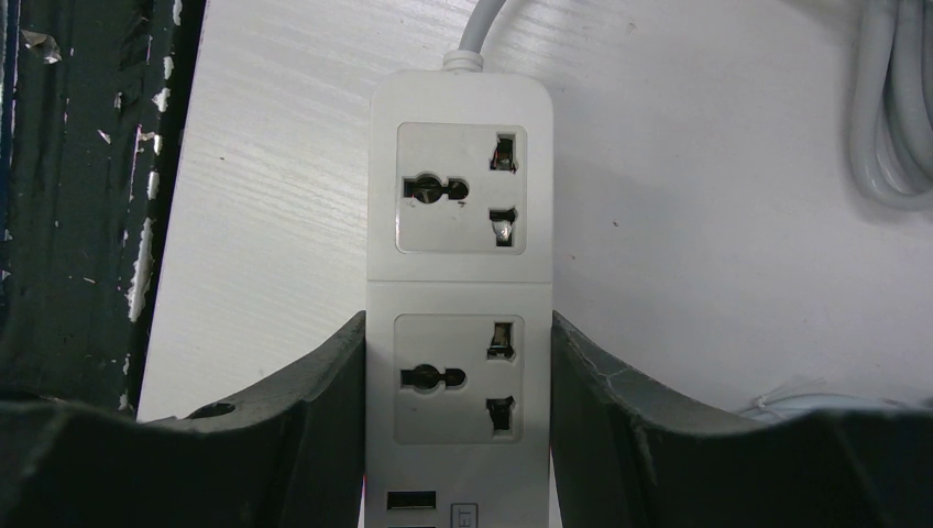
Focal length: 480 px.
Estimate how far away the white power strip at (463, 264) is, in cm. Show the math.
True size: about 4.8 cm
Opposite edges: (368, 264), (552, 264)
Size in pixels = 552 - 368 = 184 px
Depth = focal length * true size / size in pixels = 480 * 4.8 / 184 = 12.5 cm
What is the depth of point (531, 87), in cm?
12.3
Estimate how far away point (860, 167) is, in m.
0.173
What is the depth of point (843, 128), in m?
0.170
